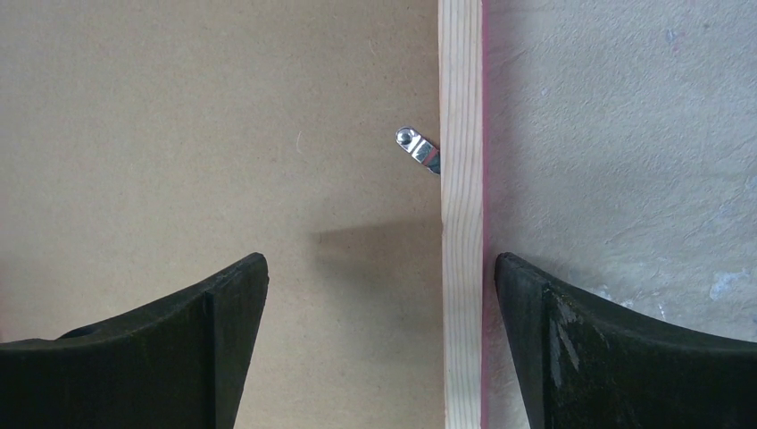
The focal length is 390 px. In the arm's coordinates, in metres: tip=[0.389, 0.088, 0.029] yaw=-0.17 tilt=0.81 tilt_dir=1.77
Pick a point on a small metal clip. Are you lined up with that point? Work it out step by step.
Small metal clip: at (421, 149)
Going straight down, the gripper lands at: (396, 250)
Gap right in the picture ≈ 0.011 m
Gap up in the picture ≈ 0.042 m
Picture right, in the arm's axes = (cos(yaw), sin(yaw)) = (cos(-0.17), sin(-0.17)) = (0.986, -0.169)
Picture up, in the arm's axes = (-sin(yaw), cos(yaw)) = (0.169, 0.986)
Move = gap right × picture right + gap up × picture up = 0.011 × (0.986, -0.169) + 0.042 × (0.169, 0.986) = (0.018, 0.040) m
New position = tip + move = (0.389, 0.088) + (0.018, 0.040) = (0.407, 0.128) m
Length of the move = √(0.018² + 0.040²) = 0.044 m
Lined up (within 0.02 m)? 0.044 ≥ 0.02, so no
